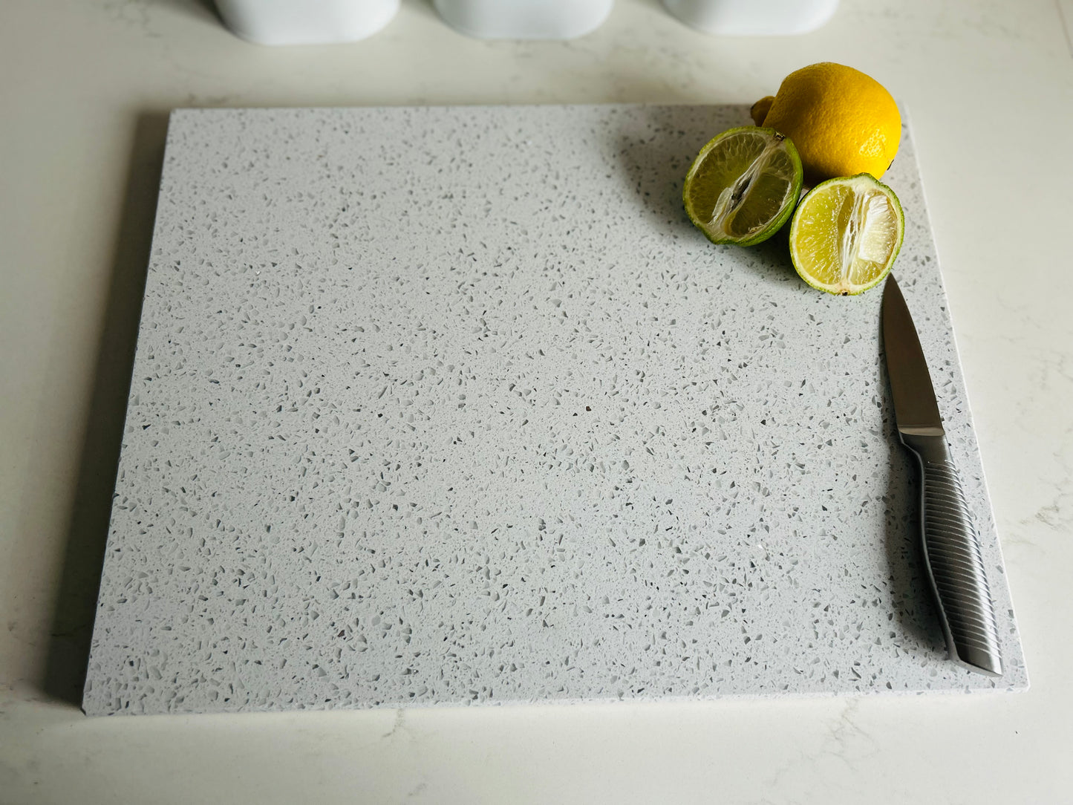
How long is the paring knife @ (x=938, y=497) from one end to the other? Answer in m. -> 0.182 metres
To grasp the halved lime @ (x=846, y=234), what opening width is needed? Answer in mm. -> 53 millimetres
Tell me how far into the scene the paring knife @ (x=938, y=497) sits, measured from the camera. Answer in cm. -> 48.3 centimetres
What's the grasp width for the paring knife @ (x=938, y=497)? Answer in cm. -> 1.9 centimetres
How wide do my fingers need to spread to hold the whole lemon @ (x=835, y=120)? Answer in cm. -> 5.8 centimetres
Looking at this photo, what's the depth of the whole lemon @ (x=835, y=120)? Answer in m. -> 0.500 metres
